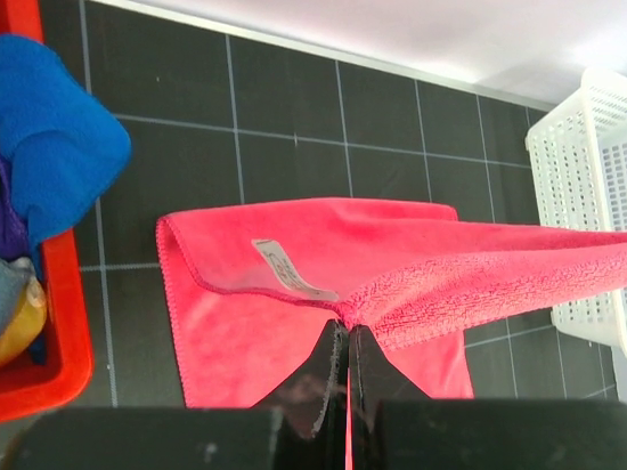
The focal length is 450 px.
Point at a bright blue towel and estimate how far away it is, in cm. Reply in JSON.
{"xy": [66, 148], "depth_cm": 22.4}
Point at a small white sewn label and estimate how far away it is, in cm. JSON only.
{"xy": [300, 285], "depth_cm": 17.7}
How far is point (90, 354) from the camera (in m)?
0.225
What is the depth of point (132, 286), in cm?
31.1
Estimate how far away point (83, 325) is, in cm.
22.5
